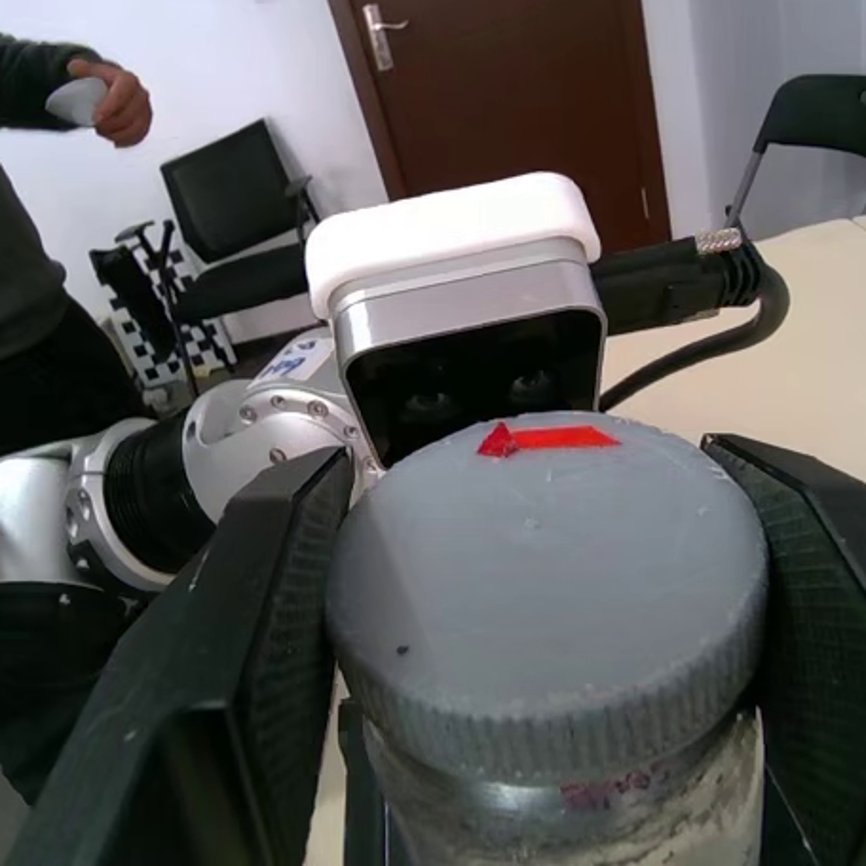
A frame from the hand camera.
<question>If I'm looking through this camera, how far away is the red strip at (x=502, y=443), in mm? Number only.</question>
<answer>94</answer>
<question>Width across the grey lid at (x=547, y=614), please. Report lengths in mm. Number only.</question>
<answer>43</answer>
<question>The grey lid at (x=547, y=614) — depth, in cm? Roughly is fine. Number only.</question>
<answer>7</answer>
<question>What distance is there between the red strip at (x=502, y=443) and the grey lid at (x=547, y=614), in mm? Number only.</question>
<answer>28</answer>
